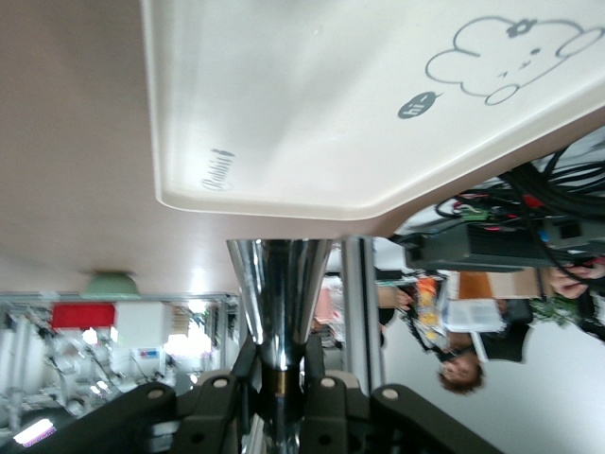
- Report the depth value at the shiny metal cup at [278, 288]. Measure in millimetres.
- The depth is 124mm.
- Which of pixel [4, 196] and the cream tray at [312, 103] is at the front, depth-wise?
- the cream tray at [312, 103]
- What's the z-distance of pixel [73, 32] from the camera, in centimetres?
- It's about 14.9cm away.
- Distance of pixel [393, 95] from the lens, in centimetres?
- Its depth is about 19.5cm.
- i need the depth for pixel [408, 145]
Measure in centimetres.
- Approximately 25.4cm.
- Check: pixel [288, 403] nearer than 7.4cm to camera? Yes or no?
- no
